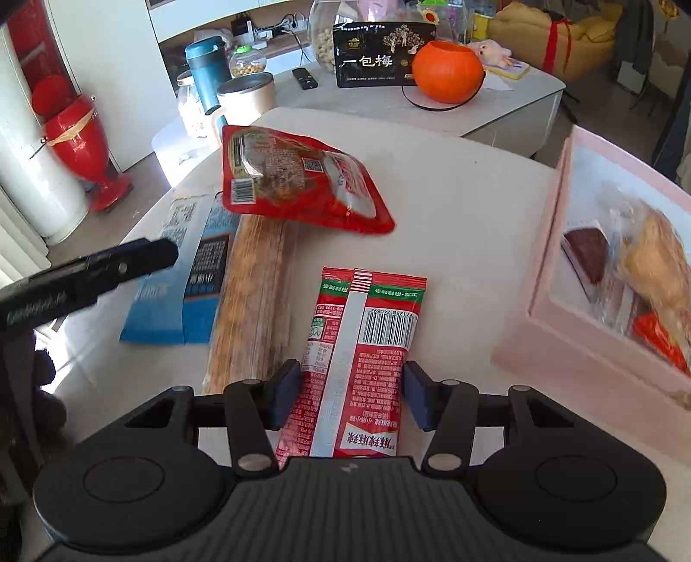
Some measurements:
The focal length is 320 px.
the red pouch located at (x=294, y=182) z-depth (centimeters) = 19
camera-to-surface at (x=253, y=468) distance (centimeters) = 5
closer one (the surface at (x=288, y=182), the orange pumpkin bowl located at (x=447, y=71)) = surface at (x=288, y=182)
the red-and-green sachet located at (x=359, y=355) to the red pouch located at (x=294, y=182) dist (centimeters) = 12
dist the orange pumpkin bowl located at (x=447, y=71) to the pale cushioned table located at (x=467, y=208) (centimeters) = 46
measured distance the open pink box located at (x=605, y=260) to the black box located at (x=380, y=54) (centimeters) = 67
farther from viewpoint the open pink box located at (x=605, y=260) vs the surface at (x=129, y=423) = open pink box located at (x=605, y=260)
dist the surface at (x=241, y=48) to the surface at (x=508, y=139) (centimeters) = 67
